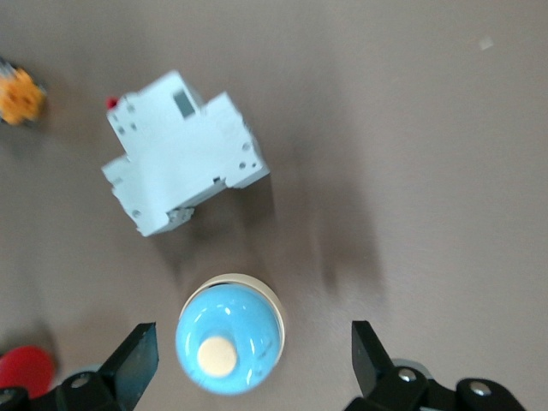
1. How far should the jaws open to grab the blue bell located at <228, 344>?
about 0.058 m
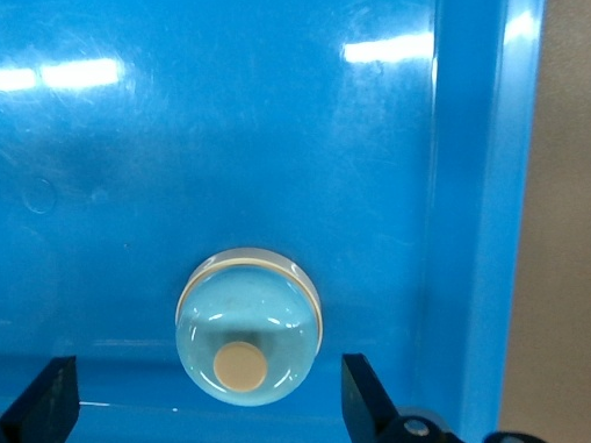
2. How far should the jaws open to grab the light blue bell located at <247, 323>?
about 0.060 m
